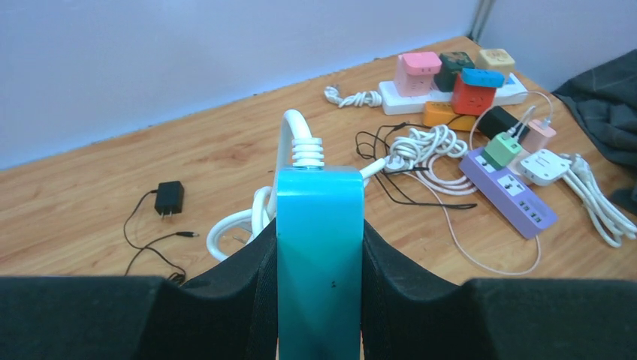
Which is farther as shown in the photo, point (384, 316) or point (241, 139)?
point (241, 139)

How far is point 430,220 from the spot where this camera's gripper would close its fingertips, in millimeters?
398

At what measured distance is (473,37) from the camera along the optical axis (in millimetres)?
883

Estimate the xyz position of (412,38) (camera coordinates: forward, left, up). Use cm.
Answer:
(81.3, -22.1, 36.5)

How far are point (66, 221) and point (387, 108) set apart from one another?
59.3cm

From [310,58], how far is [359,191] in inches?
26.62

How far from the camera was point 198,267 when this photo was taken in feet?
1.519

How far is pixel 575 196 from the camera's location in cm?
53.4

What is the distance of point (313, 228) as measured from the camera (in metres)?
0.109

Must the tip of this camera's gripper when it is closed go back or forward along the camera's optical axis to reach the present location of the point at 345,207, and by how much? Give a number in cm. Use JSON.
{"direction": "back", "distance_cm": 4.1}

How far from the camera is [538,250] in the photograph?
0.473 metres

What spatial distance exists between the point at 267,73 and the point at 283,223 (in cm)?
65.4

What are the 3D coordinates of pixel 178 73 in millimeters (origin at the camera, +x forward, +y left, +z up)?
(615, 278, 209)

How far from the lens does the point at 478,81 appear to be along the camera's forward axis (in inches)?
21.38

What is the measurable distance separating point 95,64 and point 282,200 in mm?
609

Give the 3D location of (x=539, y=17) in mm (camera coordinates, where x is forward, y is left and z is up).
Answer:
(727, -489, 377)

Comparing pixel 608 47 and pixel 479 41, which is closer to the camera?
pixel 608 47

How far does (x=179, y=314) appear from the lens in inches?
1.71

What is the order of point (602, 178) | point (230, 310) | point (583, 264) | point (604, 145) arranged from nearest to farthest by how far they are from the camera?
point (230, 310)
point (583, 264)
point (602, 178)
point (604, 145)

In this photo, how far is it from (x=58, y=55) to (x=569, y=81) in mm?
978

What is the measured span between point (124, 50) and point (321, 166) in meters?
0.587

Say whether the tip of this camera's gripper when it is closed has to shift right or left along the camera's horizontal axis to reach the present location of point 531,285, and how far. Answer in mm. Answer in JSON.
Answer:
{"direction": "right", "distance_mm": 23}

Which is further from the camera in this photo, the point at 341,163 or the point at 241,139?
the point at 241,139

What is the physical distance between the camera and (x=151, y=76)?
596mm

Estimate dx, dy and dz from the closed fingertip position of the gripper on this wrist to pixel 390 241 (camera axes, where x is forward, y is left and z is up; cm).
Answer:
(33.8, -10.0, -6.9)

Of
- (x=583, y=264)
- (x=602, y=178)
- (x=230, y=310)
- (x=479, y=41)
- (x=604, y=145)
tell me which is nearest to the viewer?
(x=230, y=310)

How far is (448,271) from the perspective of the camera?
0.456 m
